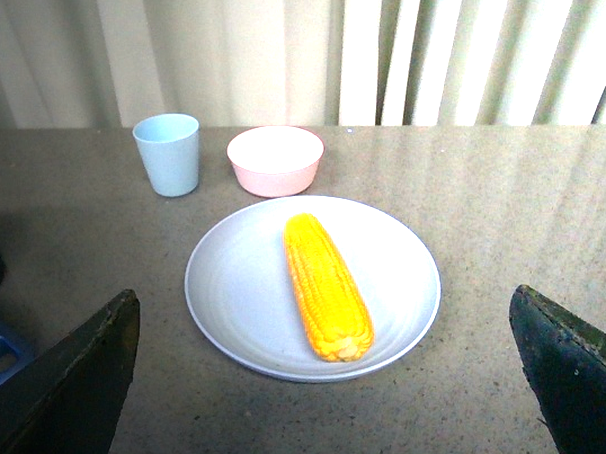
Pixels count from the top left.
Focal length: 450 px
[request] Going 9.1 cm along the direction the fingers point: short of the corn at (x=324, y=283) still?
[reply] Yes.
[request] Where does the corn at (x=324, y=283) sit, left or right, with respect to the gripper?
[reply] Hmm, right.
